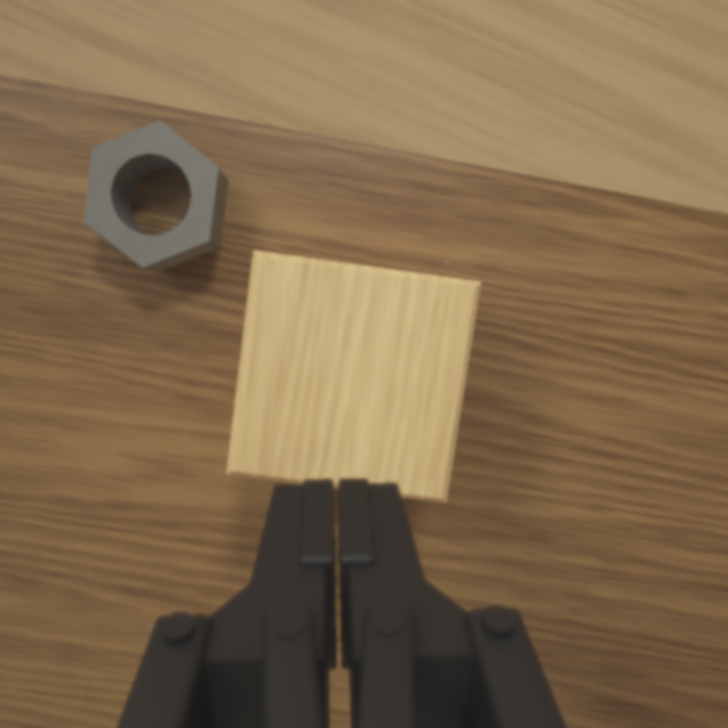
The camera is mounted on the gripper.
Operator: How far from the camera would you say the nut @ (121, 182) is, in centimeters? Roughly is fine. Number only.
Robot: 20
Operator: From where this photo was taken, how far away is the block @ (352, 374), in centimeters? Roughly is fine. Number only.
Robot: 17
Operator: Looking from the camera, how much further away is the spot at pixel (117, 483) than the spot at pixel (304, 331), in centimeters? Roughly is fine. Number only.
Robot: 6
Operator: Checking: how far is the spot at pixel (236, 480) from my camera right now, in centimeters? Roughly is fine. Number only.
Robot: 23
